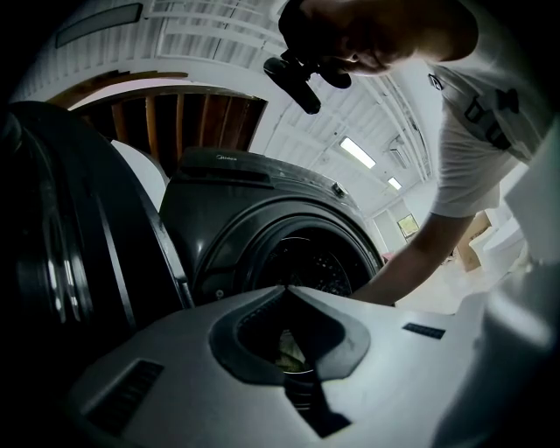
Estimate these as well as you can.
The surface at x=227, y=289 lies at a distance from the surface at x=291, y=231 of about 0.148 metres.
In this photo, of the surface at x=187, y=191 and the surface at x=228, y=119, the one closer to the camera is the surface at x=187, y=191.
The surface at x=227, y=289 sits 0.156 metres from the camera.
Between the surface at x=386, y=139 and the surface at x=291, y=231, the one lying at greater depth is the surface at x=386, y=139.
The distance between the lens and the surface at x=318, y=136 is 1.949 metres.
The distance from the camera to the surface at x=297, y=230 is 0.266 metres.
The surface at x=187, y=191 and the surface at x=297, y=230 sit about 0.216 metres from each other.
